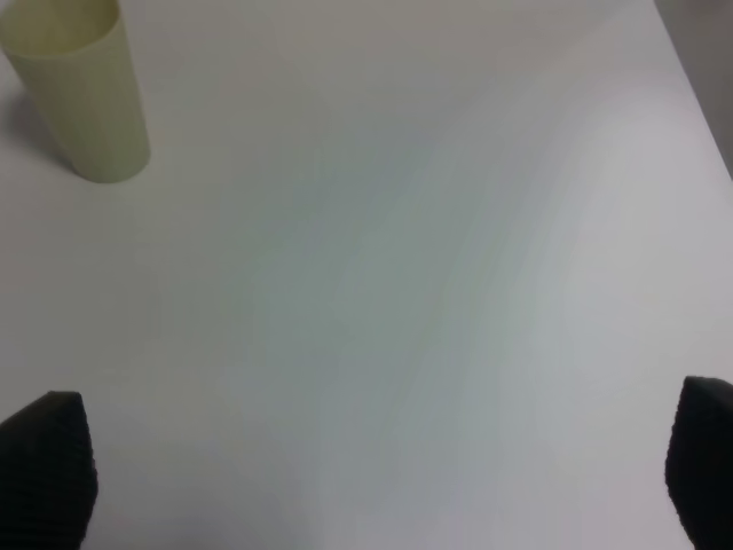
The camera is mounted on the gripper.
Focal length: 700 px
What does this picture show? A pale yellow-green cup stands on a mostly empty whitish surface, with dark gripper fingertips showing at the lower left and right edges.
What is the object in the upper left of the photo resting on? It is resting on a smooth, pale surface.
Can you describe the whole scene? The view looks down on a smooth, whitish surface that is almost entirely bare. A tall, pale yellow-green cup stands in the upper left corner, partly cut off by the frame. Two black gripper fingers poke in from the lower left and lower right, with nothing between them.
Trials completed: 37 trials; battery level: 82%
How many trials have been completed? 37 trials have been completed.
Depth check: which is nearer the camera, pixel 310,170 or the tall pale yellow-green cup at 80,97? the tall pale yellow-green cup at 80,97
